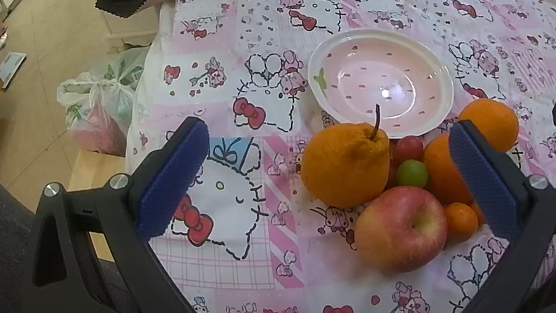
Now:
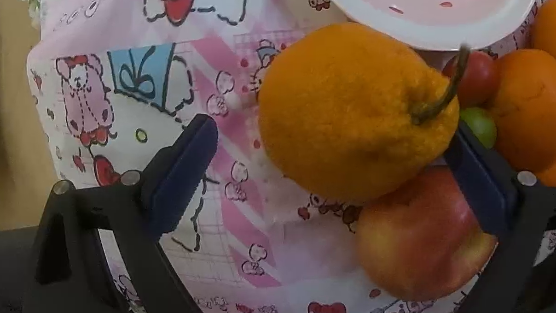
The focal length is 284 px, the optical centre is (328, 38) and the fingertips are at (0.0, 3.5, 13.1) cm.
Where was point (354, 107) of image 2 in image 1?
[344, 135]
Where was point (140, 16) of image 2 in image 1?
[232, 123]
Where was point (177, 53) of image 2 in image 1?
[254, 141]
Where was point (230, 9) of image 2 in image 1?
[284, 125]
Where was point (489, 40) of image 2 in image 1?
[420, 132]
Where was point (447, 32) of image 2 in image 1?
[395, 133]
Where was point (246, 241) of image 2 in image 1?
[282, 248]
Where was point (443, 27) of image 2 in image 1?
[393, 132]
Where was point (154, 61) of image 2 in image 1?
[239, 144]
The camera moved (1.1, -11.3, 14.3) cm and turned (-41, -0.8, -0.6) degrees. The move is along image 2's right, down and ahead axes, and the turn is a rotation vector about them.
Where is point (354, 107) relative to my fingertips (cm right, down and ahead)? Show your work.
Same point in image 1: (344, 135)
Lens distortion: small
Without the rotation = (344, 135) rotated by (41, 0.8, 0.6) degrees = (349, -77)
Shift in y = -77 - 107 = -184 px
Pixels from centre = -77 - 38 = -115 px
Depth = (focal length * move down - pixels from centre * move ahead) / shift = (284 * (-11.3) - (-115) * 14.3) / (-184) = (-3209.2 - (-1644.5)) / (-184) = -1564.7 / (-184) = 8.5 cm
Right of the camera = (x - centre x) * depth / focal length = (354 - 328) * 8.5 / 284 = 0.8 cm
Down from the camera = (y - centre y) * depth / focal length = (107 - 38) * 8.5 / 284 = 2.1 cm
Offset = (right, down, depth) - fingertips = (0.8, 2.1, 8.5) - (0.0, 3.5, 13.1) = (0.8, -1.4, -4.6) cm
Would the fingertips close on that exact spot? no
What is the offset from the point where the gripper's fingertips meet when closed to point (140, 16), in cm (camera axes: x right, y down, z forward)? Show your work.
Same point in image 1: (232, 123)
Lens distortion: too large to triangulate
Depth by eye ~ 14.7 cm
Right of the camera ~ -11.6 cm
Down from the camera ~ -1.4 cm
Offset = (right, down, depth) - fingertips = (-11.6, -1.4, 14.7) - (0.0, 3.5, 13.1) = (-11.6, -4.9, 1.6) cm
Would the fingertips close on that exact spot? no
